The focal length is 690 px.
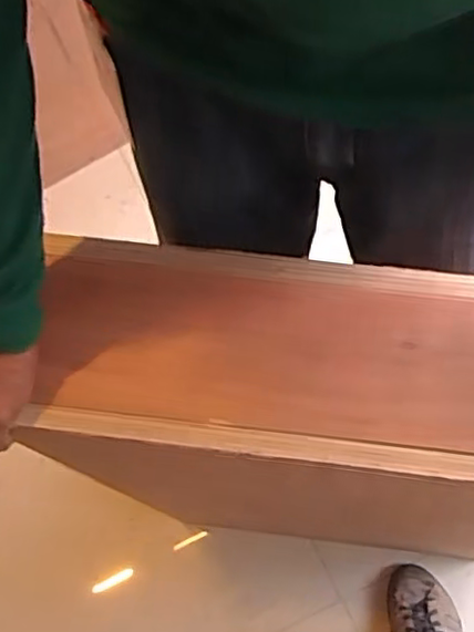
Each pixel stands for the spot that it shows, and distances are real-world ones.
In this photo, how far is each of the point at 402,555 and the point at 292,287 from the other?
653 mm

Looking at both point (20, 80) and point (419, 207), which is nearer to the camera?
point (20, 80)

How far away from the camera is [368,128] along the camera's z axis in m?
0.463

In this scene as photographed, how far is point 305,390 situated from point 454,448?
119 millimetres

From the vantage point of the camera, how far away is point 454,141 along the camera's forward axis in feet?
1.540

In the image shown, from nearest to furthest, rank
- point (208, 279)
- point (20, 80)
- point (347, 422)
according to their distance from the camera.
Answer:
1. point (20, 80)
2. point (347, 422)
3. point (208, 279)

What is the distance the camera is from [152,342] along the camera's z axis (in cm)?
55.8

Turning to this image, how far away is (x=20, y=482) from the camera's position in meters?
1.189

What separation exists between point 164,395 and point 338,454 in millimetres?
139

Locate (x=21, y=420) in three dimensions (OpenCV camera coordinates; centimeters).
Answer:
(-15.8, 8.1, 53.8)

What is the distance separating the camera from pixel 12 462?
119.6 centimetres

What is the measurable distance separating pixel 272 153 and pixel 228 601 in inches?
29.84

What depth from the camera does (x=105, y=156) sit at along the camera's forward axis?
1.356 m

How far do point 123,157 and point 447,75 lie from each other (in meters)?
1.010

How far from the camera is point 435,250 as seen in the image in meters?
0.577

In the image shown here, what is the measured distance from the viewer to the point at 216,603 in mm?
1051

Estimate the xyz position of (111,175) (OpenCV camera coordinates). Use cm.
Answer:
(-21.5, -24.1, 134.9)

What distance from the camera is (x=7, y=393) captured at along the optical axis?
0.517m

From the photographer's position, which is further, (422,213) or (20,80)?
(422,213)

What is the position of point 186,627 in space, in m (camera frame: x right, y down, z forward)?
(-0.080, 0.486, 1.040)

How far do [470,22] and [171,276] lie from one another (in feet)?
0.957

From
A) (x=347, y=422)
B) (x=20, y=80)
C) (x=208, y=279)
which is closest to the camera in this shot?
(x=20, y=80)

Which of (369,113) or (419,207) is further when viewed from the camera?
(419,207)
